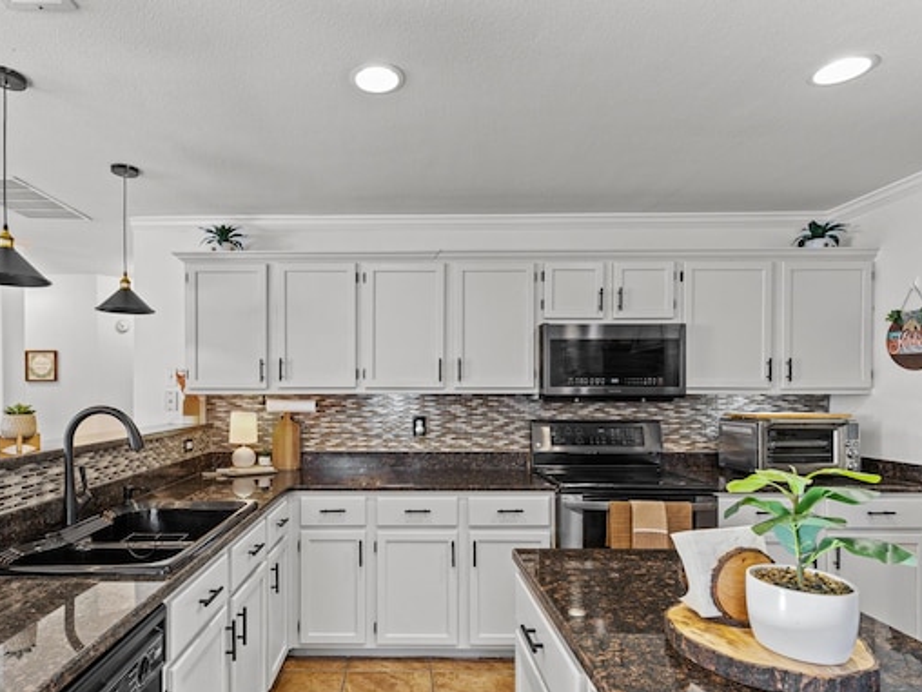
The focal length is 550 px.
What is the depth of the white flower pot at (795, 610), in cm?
85.5
